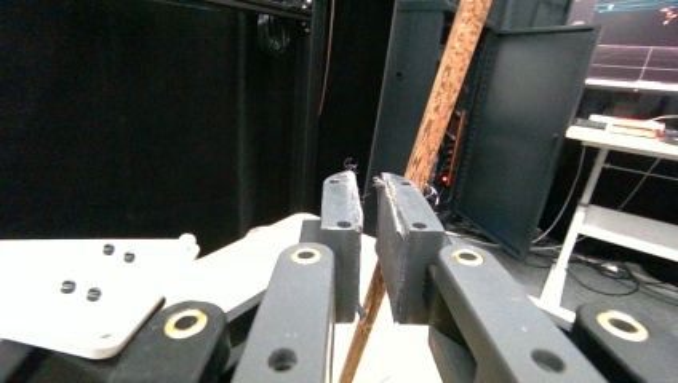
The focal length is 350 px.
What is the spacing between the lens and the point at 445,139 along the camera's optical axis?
6.370 feet

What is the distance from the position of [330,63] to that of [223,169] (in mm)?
599

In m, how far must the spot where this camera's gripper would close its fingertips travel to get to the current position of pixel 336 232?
0.036

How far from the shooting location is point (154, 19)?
0.959 metres

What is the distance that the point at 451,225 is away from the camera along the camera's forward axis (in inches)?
81.03

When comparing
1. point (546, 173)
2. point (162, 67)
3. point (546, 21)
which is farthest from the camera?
point (546, 21)

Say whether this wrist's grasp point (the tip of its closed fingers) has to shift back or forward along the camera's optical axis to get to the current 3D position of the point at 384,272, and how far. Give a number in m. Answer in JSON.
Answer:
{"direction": "back", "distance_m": 0.021}

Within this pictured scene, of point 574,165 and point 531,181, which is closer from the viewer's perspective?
point 531,181

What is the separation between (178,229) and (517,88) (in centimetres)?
154.6

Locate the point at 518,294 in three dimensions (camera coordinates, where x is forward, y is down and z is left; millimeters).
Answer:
(60, 18, -32)

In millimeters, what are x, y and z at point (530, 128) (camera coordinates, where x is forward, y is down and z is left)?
(1506, -275, -838)

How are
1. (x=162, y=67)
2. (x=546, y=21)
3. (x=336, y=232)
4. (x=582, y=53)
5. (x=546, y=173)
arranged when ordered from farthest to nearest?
(x=546, y=21) > (x=546, y=173) > (x=582, y=53) > (x=162, y=67) > (x=336, y=232)

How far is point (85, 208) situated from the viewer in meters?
0.972

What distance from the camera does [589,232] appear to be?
5.113ft

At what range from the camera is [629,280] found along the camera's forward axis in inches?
66.33

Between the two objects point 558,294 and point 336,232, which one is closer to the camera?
point 336,232

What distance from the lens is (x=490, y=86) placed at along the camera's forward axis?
1.754 m

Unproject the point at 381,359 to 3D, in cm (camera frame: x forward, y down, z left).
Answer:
(36.5, 17.8, -4.6)

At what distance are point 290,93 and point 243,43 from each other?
0.284 m

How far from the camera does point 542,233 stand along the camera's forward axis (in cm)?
182.6

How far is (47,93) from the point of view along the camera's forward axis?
32.88 inches

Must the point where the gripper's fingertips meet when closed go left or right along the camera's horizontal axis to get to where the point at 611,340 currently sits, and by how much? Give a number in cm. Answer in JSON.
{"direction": "right", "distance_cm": 3.3}

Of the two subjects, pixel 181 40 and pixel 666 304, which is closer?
pixel 181 40

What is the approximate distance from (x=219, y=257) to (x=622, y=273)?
79.60 inches

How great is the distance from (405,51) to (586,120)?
2.580 ft

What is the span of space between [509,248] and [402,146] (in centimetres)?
72.2

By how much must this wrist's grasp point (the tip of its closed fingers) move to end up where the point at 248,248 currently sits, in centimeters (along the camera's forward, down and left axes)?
(44.2, 8.4, 15.1)
